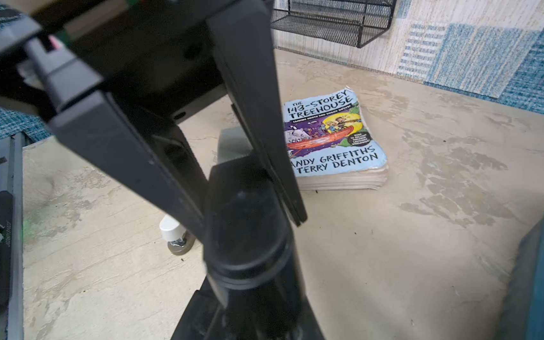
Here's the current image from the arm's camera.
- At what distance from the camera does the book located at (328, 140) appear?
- About 32.0 cm.
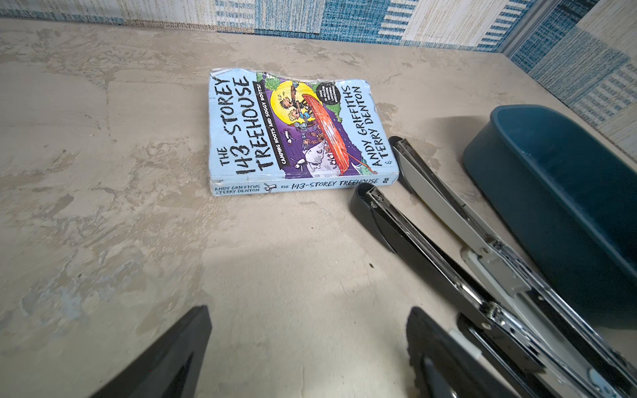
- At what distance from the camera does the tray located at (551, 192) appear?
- About 21.1 cm.
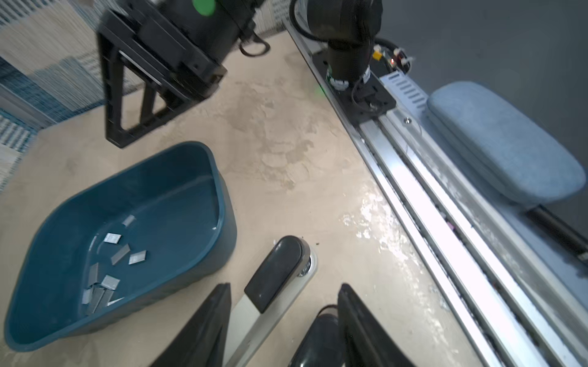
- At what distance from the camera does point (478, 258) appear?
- About 20.0 cm.
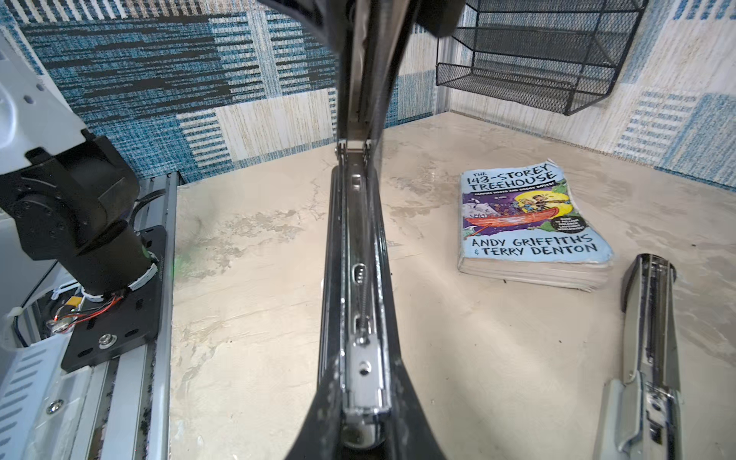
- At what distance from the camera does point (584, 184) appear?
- About 41.2 cm.
